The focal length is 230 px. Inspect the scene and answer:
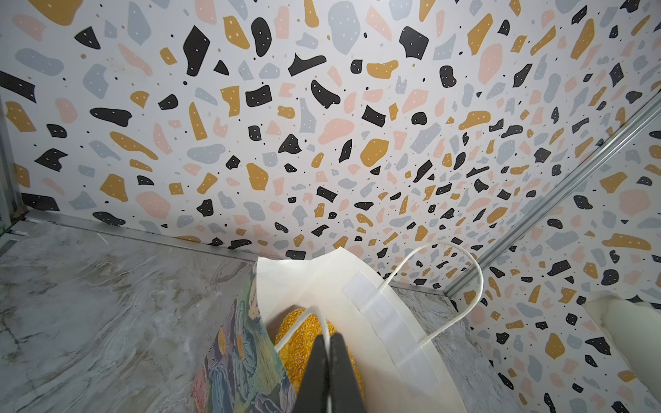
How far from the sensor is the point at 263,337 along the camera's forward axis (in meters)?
0.16

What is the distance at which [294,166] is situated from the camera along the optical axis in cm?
48.3

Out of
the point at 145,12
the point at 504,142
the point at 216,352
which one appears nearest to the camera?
the point at 216,352

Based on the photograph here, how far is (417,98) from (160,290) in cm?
58.8

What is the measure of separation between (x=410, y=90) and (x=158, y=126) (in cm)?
45.6

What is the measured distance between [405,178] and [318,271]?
39.5 cm

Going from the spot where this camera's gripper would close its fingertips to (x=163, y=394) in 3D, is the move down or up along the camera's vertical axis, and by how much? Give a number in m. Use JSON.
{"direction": "down", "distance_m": 0.174}

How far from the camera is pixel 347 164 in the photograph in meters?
0.51

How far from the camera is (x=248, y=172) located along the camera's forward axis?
18.42 inches

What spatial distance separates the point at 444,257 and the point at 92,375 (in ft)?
2.87

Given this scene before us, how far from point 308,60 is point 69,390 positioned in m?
0.53

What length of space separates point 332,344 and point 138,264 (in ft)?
1.58

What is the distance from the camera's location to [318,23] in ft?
1.15

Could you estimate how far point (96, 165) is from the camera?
397mm

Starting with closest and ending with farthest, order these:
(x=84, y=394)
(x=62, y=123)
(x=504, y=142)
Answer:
(x=84, y=394) → (x=62, y=123) → (x=504, y=142)

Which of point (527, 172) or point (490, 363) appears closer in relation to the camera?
point (527, 172)

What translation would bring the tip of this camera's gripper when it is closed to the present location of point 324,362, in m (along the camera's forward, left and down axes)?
(-0.016, 0.000, -0.005)

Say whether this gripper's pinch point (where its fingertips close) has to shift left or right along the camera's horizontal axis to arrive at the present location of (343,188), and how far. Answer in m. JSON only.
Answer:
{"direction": "right", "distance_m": 0.041}

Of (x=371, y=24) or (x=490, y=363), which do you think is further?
(x=490, y=363)

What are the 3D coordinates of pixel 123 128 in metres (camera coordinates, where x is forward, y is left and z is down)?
(0.372, 0.328, -0.135)

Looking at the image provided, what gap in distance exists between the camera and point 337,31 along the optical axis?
14.32 inches

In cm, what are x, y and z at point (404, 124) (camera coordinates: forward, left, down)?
(48.6, -16.4, -18.2)

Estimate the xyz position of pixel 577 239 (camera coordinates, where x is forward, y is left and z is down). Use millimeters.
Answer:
(675, -736, 58)

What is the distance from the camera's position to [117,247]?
0.43 m

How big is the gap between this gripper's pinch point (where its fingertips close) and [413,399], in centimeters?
19.8

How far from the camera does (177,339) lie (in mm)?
367

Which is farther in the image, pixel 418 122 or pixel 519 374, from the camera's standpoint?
pixel 519 374
